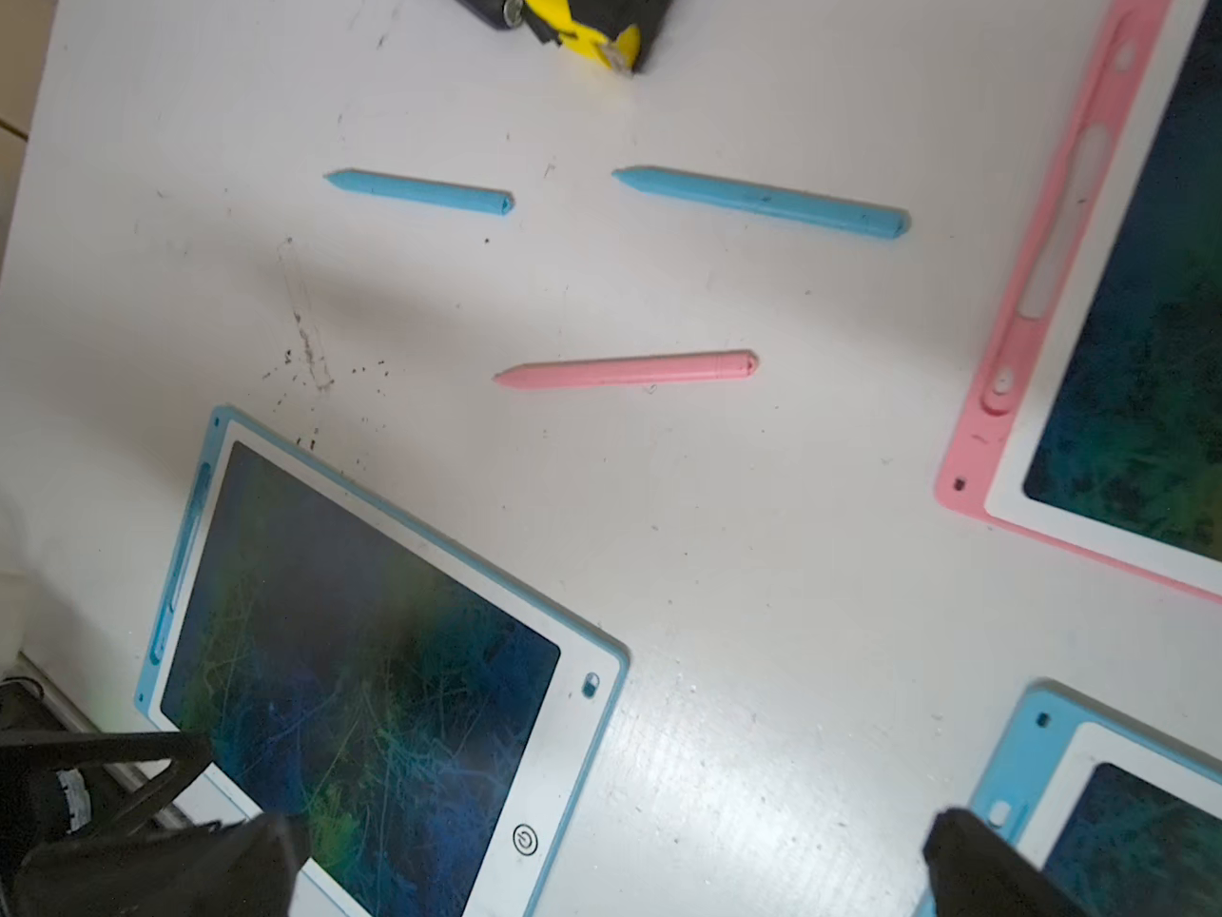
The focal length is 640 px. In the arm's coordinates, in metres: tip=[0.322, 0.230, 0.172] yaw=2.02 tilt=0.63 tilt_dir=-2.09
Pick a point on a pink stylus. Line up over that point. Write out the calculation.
Pink stylus: pixel (680, 367)
Going straight down, the gripper lands at: (762, 651)
Offset right in the image: about -0.032 m
Offset up in the image: about 0.106 m
Image right, in the arm's axes = (cos(yaw), sin(yaw)) = (cos(2.02), sin(2.02)) = (-0.434, 0.901)
Image up, in the arm's axes = (-sin(yaw), cos(yaw)) = (-0.901, -0.434)
Move = offset right * image right + offset up * image up = -0.032 * (-0.434, 0.901) + 0.106 * (-0.901, -0.434) = (-0.082, -0.075) m
New position = tip + move = (0.322, 0.230) + (-0.082, -0.075) = (0.240, 0.155) m
Length of the move = sqrt((-0.082)^2 + (-0.075)^2) = 0.111 m
Lined up to begin with (within 0.02 m)? 0.111 >= 0.02, so no
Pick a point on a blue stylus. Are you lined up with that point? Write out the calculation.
Blue stylus: pixel (750, 197)
Going straight down, the gripper lands at: (762, 651)
Offset right in the image: about -0.004 m
Offset up in the image: about 0.167 m
Image right, in the arm's axes = (cos(yaw), sin(yaw)) = (cos(2.02), sin(2.02)) = (-0.434, 0.901)
Image up, in the arm's axes = (-sin(yaw), cos(yaw)) = (-0.901, -0.434)
Move = offset right * image right + offset up * image up = -0.004 * (-0.434, 0.901) + 0.167 * (-0.901, -0.434) = (-0.149, -0.076) m
New position = tip + move = (0.322, 0.230) + (-0.149, -0.076) = (0.173, 0.154) m
Length of the move = sqrt((-0.149)^2 + (-0.076)^2) = 0.167 m
Lined up (within 0.02 m)? 0.167 >= 0.02, so no
